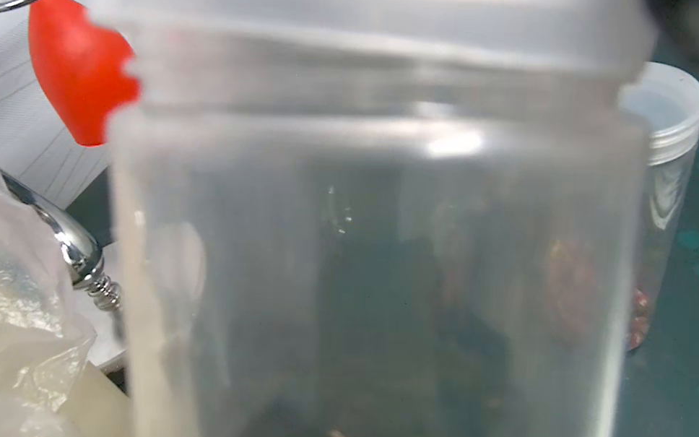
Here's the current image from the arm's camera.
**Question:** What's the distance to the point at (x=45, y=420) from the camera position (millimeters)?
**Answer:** Somewhere near 143 millimeters.

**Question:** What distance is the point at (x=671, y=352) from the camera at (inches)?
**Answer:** I'd estimate 12.4 inches.

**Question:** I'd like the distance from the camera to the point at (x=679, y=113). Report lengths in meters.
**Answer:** Estimated at 0.210 meters.

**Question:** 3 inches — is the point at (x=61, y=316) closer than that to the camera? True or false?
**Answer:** false

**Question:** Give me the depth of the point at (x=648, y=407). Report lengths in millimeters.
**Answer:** About 300 millimeters.

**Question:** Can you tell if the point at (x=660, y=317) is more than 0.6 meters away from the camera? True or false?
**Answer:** false

